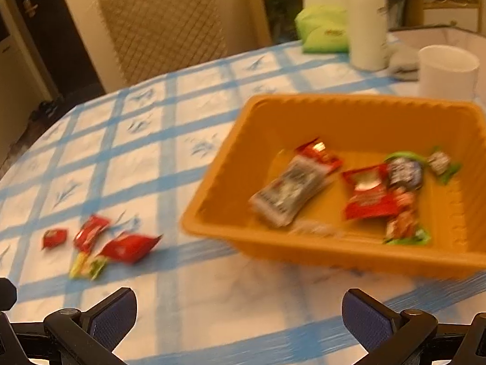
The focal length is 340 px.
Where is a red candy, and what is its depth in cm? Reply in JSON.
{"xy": [129, 247], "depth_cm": 33.2}
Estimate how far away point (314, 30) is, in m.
0.58
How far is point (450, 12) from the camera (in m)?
0.97
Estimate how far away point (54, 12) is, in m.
2.40
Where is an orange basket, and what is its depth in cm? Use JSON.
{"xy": [471, 218], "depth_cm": 27.2}
